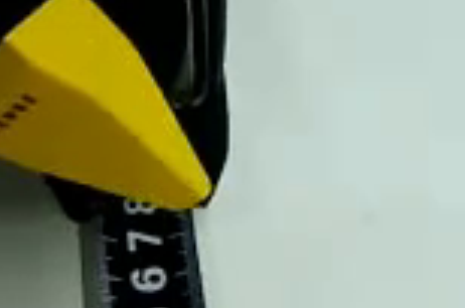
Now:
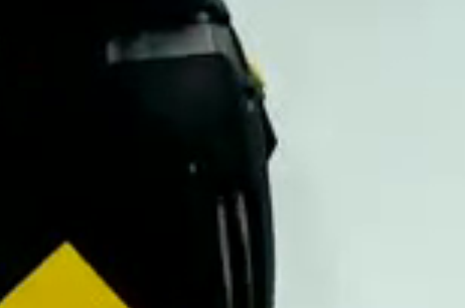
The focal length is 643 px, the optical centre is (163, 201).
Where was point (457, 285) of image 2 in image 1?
[411, 90]
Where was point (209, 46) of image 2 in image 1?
out of view
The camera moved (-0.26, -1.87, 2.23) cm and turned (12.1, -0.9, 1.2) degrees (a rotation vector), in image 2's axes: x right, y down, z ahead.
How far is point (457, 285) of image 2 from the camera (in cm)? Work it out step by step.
Same point in image 1: (411, 90)
Lens distortion: too large to triangulate
Depth by eye ≈ 15.9 cm
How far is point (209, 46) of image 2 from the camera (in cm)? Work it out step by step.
Same point in image 1: out of view, so can't triangulate
Depth by eye ≈ 10.0 cm
